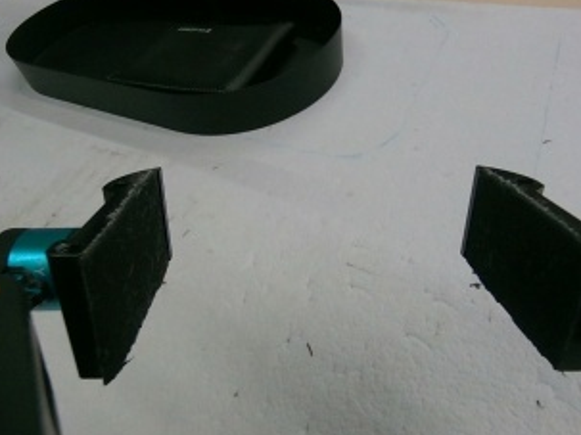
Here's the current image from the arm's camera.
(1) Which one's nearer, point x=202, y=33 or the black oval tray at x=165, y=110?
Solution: The black oval tray at x=165, y=110
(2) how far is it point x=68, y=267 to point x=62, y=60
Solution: 0.377 metres
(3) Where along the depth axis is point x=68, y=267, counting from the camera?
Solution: 0.068 metres
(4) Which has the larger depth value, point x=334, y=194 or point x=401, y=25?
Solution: Point x=401, y=25
